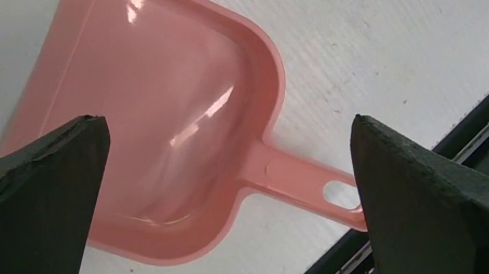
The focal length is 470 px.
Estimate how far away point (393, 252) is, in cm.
10.8
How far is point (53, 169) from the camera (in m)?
0.108
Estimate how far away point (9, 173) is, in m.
0.094
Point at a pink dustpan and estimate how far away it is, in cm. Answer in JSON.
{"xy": [155, 62], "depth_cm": 26.2}
